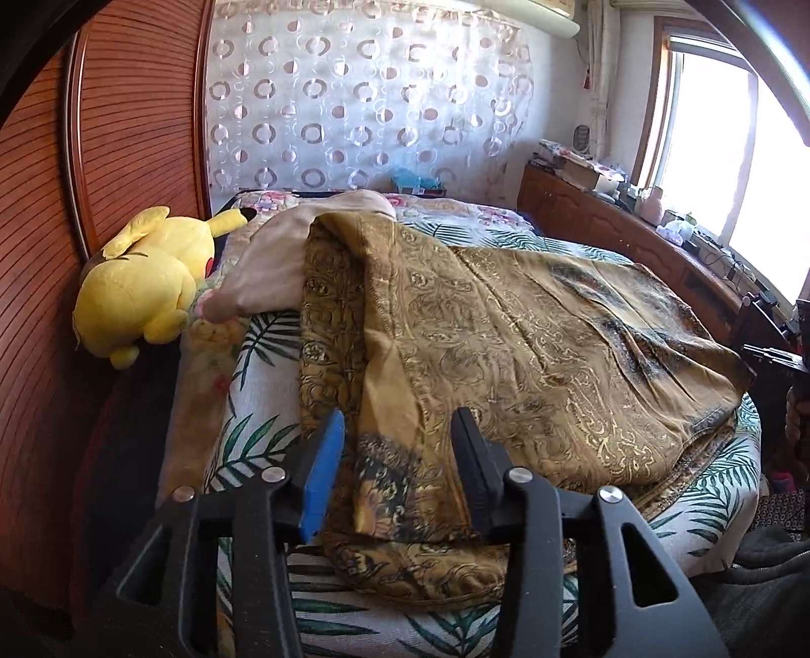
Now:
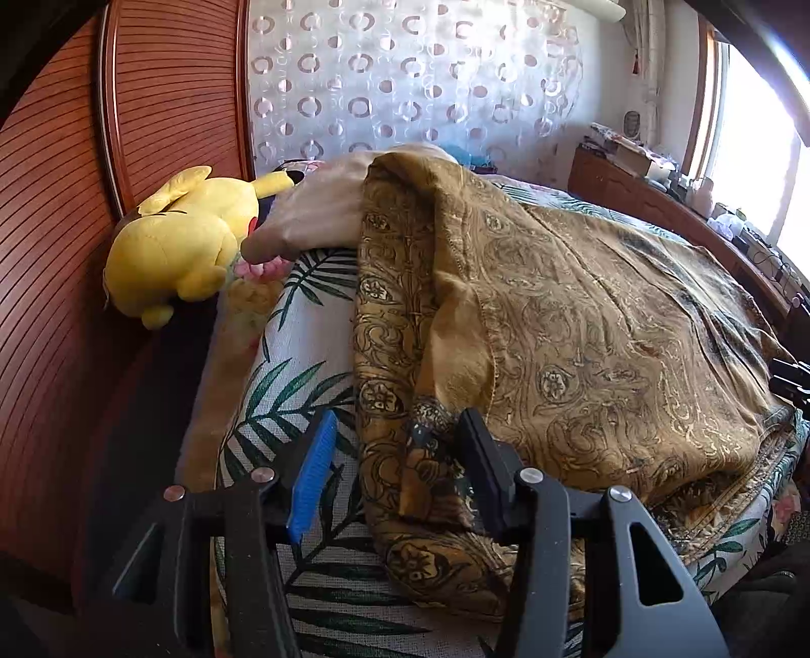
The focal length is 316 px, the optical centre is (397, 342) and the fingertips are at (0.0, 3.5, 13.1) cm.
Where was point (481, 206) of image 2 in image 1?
[407, 264]
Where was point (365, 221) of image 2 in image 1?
[305, 287]
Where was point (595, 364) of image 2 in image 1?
[507, 400]
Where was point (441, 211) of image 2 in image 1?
[370, 275]
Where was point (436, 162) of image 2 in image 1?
[369, 221]
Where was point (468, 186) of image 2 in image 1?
[398, 242]
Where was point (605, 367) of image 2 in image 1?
[516, 402]
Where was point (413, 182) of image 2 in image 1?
[348, 245]
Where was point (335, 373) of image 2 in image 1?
[287, 424]
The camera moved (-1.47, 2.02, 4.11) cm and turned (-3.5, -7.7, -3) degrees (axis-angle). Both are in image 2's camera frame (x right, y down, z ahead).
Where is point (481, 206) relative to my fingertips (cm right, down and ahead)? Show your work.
Match in image 1: (407, 264)
Lens distortion: too large to triangulate
Depth by eye: about 21.8 cm
Right of the camera: about 6.4 cm
Down from the camera: about -10.3 cm
From the fingertips = (right, down, depth) - fingertips = (6.4, -10.3, 21.8) - (0.0, 3.5, 13.1) = (6.4, -13.8, 8.7) cm
Between the fingers? no
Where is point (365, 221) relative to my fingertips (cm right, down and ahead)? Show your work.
Match in image 1: (305, 287)
Lens distortion: too large to triangulate
Depth by eye: about 19.9 cm
Right of the camera: about -2.1 cm
Down from the camera: about -8.1 cm
From the fingertips = (right, down, depth) - fingertips = (-2.1, -8.1, 19.9) - (0.0, 3.5, 13.1) = (-2.1, -11.6, 6.8) cm
Between the fingers? no
